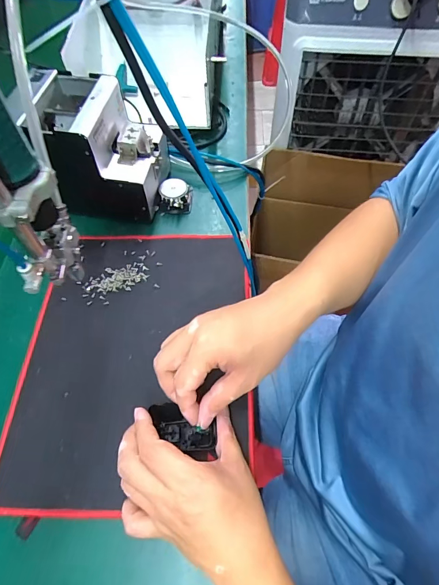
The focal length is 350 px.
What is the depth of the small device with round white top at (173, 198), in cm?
53.2
